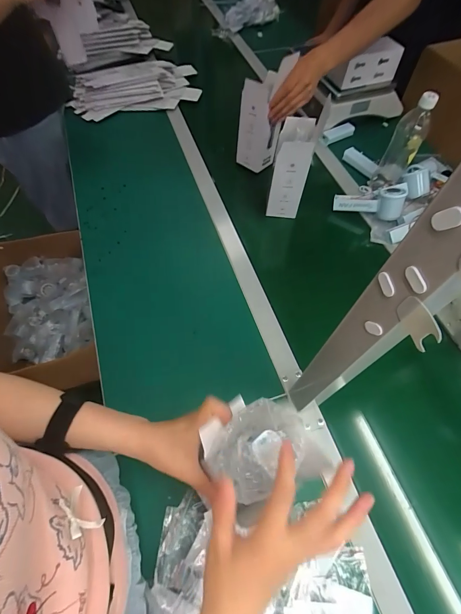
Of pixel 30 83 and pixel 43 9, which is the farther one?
pixel 30 83

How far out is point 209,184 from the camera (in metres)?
0.911

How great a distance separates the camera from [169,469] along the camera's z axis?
328mm

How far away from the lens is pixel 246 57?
41.85 inches

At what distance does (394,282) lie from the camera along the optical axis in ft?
0.697

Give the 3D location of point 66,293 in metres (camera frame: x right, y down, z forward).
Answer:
(-0.663, -0.055, 1.252)

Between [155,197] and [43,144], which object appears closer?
[155,197]

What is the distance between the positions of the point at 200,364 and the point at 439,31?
1.023 m

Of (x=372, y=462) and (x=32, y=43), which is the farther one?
(x=32, y=43)

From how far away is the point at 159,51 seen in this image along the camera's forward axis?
105.7 centimetres

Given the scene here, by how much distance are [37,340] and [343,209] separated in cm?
120.6

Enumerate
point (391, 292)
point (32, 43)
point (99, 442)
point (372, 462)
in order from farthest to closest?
point (32, 43), point (372, 462), point (99, 442), point (391, 292)

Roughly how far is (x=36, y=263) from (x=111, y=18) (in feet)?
3.288

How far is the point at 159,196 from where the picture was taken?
0.788 metres

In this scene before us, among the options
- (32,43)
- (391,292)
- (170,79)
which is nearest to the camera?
(391,292)

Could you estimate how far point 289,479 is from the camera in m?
0.239

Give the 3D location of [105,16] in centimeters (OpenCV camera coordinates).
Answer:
(-47.5, -110.9, 118.0)

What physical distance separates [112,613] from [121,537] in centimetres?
5.6

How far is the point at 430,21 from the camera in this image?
73.8cm

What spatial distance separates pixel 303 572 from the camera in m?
0.404

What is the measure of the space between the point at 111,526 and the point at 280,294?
0.751 metres

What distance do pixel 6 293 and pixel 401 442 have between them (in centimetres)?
156.5

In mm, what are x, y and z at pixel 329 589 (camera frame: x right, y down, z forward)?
(127, 362, 397)
